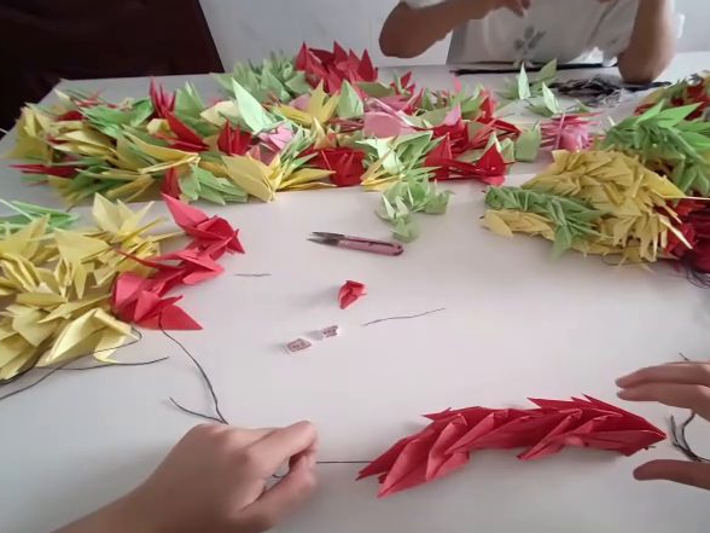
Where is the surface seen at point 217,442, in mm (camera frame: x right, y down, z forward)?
(-79, 133, 205)

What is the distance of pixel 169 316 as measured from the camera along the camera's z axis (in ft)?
1.181

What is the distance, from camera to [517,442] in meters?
0.219

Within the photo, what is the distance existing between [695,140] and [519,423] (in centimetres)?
35.8

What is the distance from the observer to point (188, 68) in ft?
4.847

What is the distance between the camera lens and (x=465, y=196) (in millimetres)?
492

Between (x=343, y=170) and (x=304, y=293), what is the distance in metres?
0.252

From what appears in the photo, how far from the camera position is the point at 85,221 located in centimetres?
49.7

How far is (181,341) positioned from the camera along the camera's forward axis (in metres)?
0.337

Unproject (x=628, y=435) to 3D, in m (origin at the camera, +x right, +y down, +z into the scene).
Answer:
(0.177, 0.143, 0.208)

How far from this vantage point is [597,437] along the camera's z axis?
0.210 metres

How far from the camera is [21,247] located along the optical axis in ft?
1.433

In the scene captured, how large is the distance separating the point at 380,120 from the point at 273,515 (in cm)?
58.0

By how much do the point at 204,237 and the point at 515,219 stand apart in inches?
12.88

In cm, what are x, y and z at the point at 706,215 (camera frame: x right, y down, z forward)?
(33.8, -6.5, 35.3)

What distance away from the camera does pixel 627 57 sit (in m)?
0.753

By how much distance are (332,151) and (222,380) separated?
398 millimetres

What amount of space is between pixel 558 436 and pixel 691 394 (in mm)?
82
